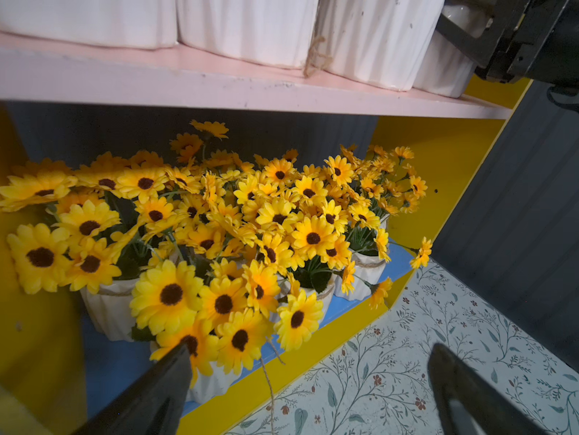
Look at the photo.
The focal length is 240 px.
(1) Is the point at (238, 352) farther from the camera than the point at (298, 220), or is it the other way around?
a: the point at (238, 352) b: the point at (298, 220)
Solution: b
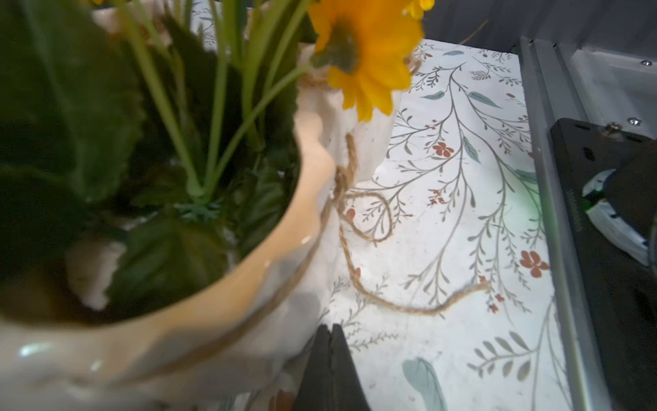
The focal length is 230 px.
(2) Is the point at (429, 218) farther from the camera than the point at (543, 365), or is it the other way around?
a: the point at (429, 218) b: the point at (543, 365)
Solution: a
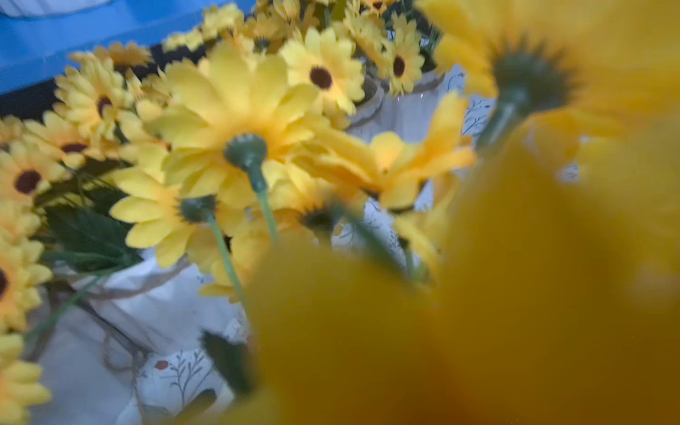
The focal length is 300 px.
(3) Is the point at (558, 20) farther from the camera than the point at (156, 268), or is it the other way around?
a: the point at (156, 268) b: the point at (558, 20)
Solution: a
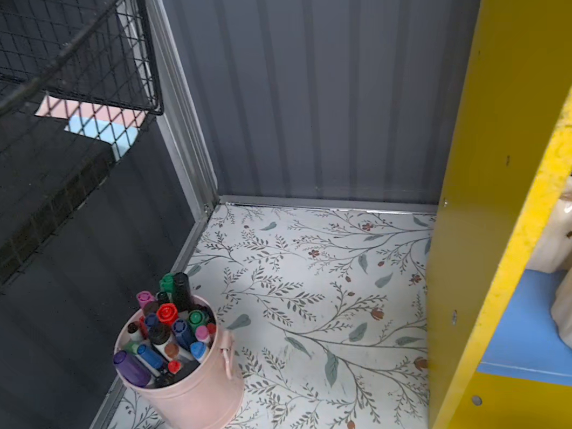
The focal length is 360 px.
(4) Is the point at (393, 428) farther from the camera than the point at (147, 178), or is it the other way around?
a: the point at (393, 428) b: the point at (147, 178)
Solution: b
